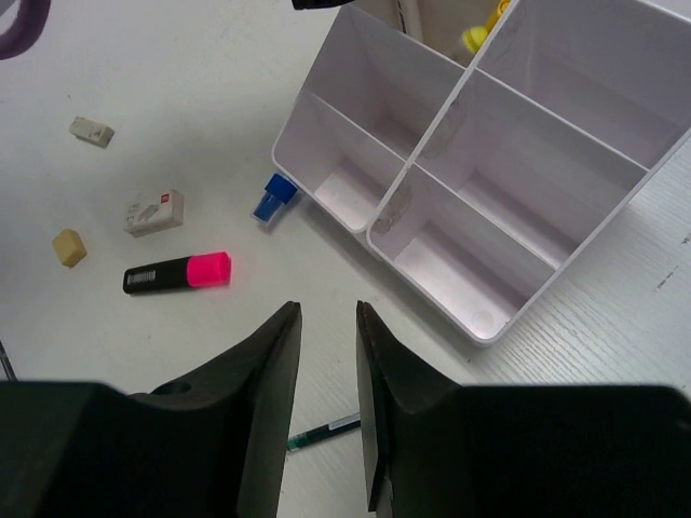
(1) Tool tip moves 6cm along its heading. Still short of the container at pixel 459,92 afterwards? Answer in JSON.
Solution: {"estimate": true}
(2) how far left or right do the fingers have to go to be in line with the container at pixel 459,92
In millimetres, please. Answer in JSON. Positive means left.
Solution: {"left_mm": -63}
